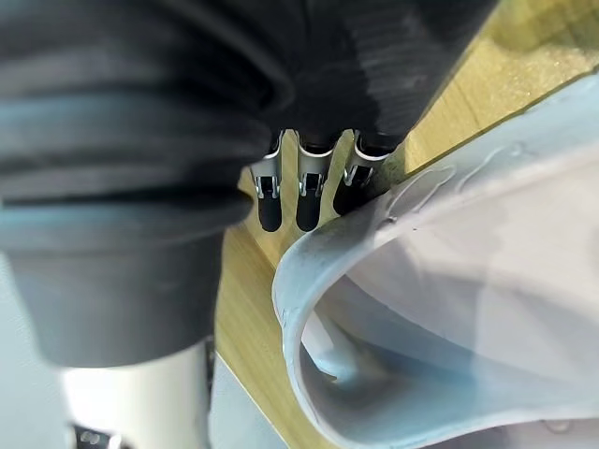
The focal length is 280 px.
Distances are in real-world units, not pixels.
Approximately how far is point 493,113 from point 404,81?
0.08 m

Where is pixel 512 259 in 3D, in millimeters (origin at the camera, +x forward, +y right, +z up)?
(125, 99, -11)

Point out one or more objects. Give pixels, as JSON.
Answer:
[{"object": "inner grey slipper", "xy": [467, 282]}]

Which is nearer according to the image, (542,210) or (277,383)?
(542,210)

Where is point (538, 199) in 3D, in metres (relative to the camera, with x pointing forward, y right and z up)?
(0.115, 0.102, 0.014)

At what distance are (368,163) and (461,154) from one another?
3.5 centimetres

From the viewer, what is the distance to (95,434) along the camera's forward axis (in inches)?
1.79

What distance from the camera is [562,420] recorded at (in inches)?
4.57

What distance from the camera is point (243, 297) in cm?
20.3

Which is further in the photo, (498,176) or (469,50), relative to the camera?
(469,50)

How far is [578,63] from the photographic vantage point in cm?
9.3

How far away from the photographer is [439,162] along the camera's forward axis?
10.3cm

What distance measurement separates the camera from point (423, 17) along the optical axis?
0.154 feet

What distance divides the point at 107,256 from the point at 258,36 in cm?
3.8

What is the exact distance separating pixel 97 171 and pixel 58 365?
0.03m

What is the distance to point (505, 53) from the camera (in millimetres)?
102

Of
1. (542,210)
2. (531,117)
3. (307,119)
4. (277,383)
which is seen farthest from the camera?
(277,383)

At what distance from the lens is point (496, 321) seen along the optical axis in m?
0.12
